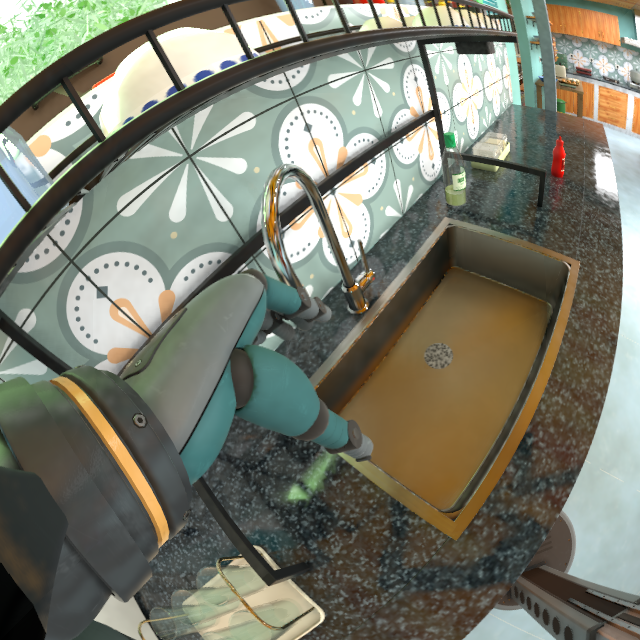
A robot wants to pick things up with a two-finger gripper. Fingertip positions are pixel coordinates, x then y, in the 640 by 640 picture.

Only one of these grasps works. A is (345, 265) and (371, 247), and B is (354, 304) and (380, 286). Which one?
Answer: A

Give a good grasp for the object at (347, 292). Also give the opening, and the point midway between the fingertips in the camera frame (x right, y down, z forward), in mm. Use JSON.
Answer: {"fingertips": [[338, 297], [373, 288]], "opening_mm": 83, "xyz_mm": [82, -62, 658]}

